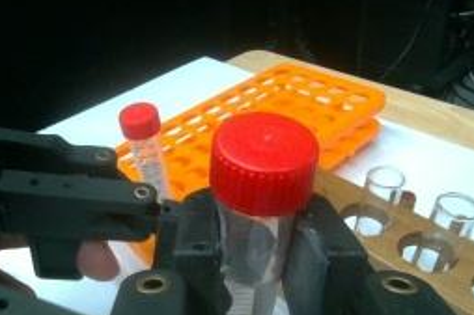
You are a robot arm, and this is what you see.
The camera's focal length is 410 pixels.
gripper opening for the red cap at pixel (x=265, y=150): 0.018 metres
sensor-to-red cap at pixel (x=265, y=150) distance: 0.068 metres
